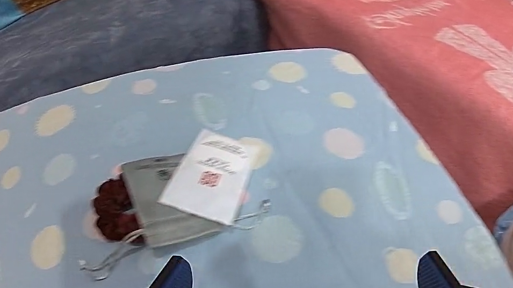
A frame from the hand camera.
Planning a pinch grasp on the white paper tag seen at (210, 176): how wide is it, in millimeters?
71 millimeters.
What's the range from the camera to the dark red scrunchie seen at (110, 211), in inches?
10.2 inches.
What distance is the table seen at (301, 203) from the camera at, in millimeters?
318 millimeters.
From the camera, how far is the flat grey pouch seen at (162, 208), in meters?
0.267 meters.
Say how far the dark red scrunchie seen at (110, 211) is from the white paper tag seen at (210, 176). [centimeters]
10.2 centimeters.
